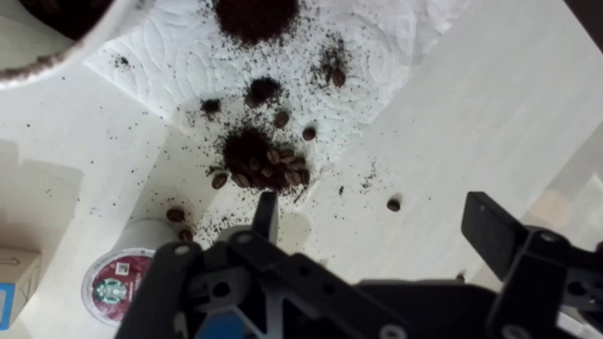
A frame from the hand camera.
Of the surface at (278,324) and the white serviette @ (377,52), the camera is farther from the white serviette @ (377,52).
